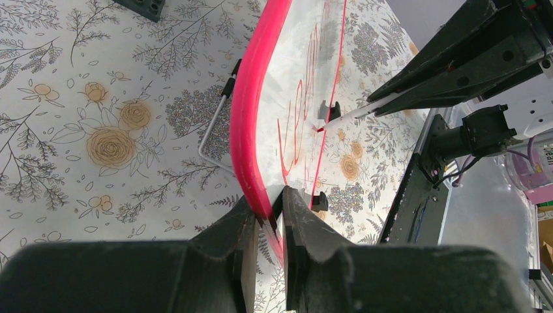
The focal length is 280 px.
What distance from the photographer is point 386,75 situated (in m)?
0.595

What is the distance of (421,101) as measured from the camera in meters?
0.249

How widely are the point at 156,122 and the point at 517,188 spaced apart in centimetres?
105.2

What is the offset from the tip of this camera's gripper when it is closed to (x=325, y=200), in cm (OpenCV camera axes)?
(6.2, 3.2, 20.1)

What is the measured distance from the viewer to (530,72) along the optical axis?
0.198m

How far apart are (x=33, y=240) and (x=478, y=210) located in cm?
81.7

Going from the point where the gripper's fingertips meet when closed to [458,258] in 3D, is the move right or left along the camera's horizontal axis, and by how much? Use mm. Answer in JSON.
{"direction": "right", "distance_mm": 23}

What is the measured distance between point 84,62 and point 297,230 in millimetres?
284

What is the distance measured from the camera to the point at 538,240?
2.794 feet

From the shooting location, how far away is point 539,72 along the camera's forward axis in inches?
7.66

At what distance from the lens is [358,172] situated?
45.3 cm

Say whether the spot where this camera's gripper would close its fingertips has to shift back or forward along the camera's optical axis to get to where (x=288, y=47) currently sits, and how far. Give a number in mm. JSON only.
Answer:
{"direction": "back", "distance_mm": 31}

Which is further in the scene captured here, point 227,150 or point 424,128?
point 424,128

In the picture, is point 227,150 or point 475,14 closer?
point 475,14

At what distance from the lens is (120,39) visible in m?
0.290

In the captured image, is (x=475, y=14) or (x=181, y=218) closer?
(x=475, y=14)

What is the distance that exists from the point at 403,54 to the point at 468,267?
752 mm

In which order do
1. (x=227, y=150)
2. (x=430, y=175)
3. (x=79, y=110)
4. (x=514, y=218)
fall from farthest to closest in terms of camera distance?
(x=514, y=218) > (x=430, y=175) > (x=227, y=150) > (x=79, y=110)

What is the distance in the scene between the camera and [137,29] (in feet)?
0.996

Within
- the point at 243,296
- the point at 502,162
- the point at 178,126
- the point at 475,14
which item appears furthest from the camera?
the point at 502,162

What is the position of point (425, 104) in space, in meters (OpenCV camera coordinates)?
(0.136, -0.051, 0.257)

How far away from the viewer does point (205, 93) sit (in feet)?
1.085

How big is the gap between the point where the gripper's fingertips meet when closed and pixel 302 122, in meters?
0.052

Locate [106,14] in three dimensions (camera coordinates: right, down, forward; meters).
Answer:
(-0.178, -0.151, 0.289)

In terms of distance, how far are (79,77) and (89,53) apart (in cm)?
2.8

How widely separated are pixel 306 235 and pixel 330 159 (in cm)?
34.9

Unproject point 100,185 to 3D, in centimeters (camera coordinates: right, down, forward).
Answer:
(-15.7, 2.3, 24.5)
